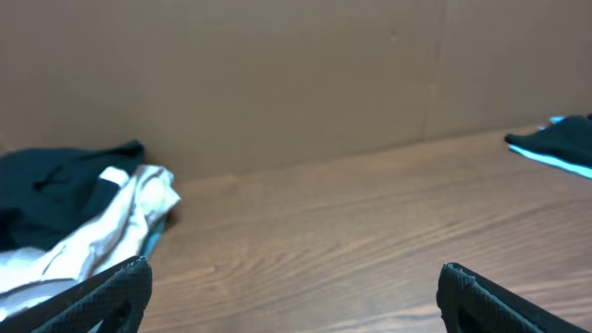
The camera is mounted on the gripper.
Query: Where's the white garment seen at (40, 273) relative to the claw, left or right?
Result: Should be left.
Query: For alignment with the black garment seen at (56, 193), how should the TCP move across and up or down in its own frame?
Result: It's 30.0 cm left and 12.1 cm down in the gripper's frame.
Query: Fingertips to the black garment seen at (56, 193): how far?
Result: It's 40.7 cm.
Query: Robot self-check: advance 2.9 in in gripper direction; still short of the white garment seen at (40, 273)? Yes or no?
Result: Yes
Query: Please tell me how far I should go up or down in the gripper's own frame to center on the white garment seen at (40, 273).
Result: In the gripper frame, the vertical correction needed to align with the white garment seen at (40, 273) is 16.4 cm down.
